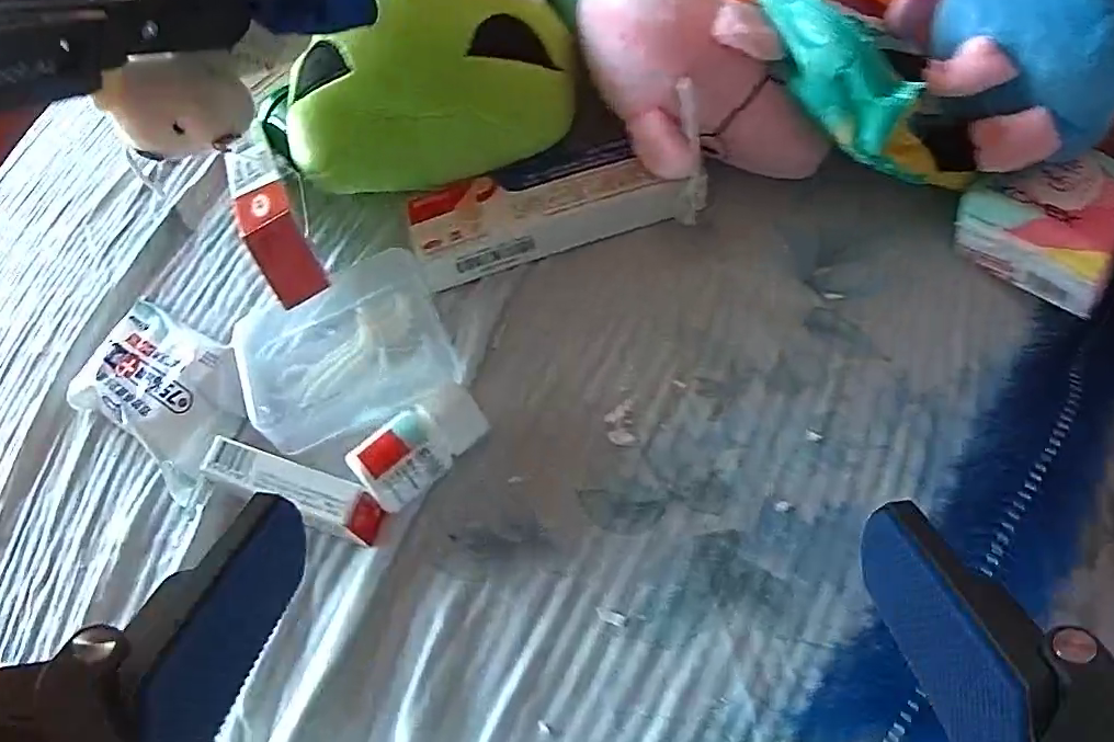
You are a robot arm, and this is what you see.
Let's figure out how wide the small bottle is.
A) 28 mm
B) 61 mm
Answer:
A
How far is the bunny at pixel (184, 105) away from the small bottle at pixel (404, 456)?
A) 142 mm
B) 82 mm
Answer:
A
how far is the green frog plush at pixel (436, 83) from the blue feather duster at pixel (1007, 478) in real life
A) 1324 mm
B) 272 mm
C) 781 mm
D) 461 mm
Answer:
B
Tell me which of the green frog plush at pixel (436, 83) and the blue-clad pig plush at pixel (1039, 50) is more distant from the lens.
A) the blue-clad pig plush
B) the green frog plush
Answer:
B
